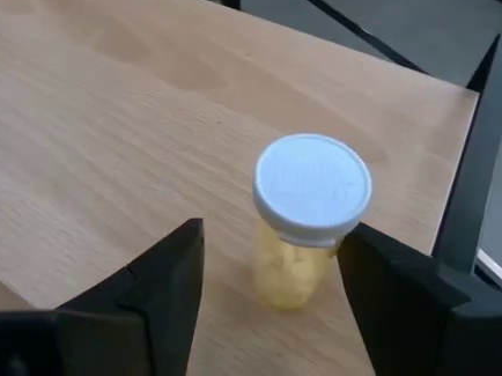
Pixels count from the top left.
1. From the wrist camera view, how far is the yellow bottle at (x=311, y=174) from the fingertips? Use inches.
About 1.1 inches.
